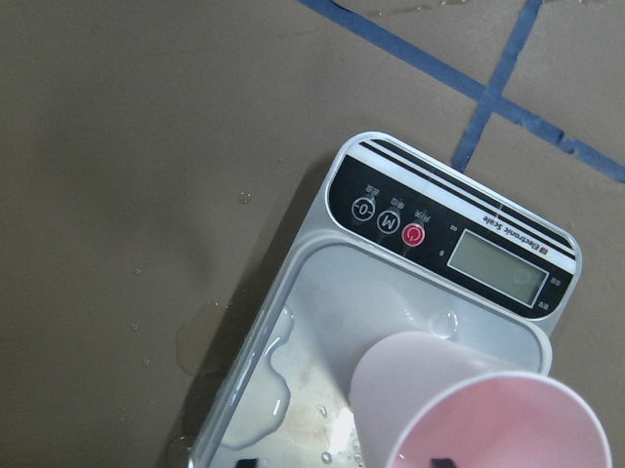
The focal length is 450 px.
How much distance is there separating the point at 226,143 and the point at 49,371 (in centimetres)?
14.8

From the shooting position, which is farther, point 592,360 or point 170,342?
point 592,360

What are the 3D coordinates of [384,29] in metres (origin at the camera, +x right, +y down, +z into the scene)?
(0.038, -0.109, 0.240)

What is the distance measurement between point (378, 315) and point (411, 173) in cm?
7.3

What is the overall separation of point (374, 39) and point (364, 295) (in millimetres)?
135

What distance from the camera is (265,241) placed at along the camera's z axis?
0.790 ft

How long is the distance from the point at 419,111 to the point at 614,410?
0.722ft

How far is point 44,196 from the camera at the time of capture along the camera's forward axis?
0.225 m

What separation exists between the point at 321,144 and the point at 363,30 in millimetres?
63

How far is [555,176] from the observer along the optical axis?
0.260 m

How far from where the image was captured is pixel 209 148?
0.233m

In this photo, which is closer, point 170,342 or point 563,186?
point 170,342

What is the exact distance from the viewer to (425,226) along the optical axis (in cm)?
23.0

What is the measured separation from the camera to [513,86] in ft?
0.825

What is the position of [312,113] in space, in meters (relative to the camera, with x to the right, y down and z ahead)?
(0.000, -0.065, 0.238)

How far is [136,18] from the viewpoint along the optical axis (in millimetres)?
224

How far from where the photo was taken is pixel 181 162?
0.232 m

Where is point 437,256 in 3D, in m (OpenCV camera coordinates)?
(0.064, 0.010, 0.232)

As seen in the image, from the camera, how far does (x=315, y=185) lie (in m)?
0.242

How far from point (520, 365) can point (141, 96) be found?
23.5 cm

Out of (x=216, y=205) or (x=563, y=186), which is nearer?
(x=216, y=205)
